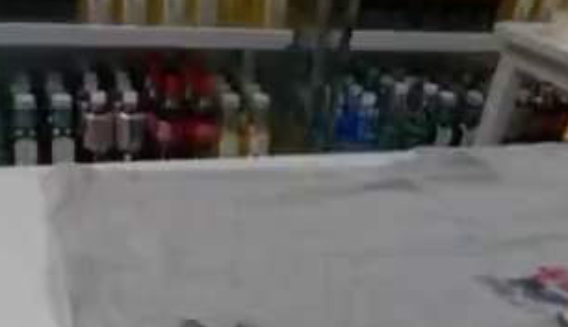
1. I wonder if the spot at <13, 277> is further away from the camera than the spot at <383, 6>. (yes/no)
no
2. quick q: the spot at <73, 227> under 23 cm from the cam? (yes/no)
no
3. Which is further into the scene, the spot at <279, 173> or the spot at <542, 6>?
the spot at <542, 6>
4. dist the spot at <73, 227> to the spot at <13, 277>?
7 cm
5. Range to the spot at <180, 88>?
129 cm
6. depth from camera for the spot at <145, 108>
128 cm
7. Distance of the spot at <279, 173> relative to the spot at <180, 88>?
82 cm
